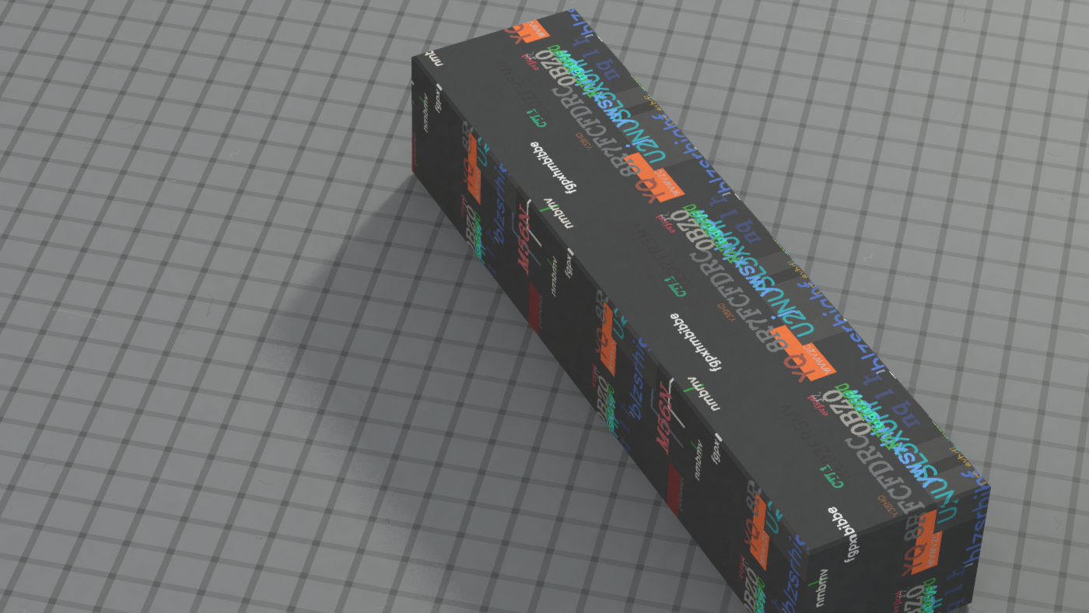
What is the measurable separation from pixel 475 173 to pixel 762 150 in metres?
0.095

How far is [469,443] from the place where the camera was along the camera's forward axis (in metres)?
0.798

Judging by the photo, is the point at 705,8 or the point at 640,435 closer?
the point at 640,435

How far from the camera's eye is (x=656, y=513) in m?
0.782

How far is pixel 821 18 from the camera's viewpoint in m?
0.932

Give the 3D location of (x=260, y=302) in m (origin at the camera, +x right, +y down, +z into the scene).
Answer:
(-0.073, -0.001, 0.835)

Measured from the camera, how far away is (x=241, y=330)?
82.7cm

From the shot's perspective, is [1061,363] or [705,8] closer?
[1061,363]

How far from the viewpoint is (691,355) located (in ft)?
2.508

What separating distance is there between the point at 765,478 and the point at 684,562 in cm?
4.5

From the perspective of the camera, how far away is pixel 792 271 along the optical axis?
0.788 meters

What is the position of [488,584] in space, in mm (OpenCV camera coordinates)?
(-13, 66, 763)

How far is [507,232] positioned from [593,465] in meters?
0.069

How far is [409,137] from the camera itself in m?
0.887

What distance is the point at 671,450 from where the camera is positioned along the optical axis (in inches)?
30.33

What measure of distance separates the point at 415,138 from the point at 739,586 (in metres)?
0.173

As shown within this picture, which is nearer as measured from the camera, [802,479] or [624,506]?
[802,479]
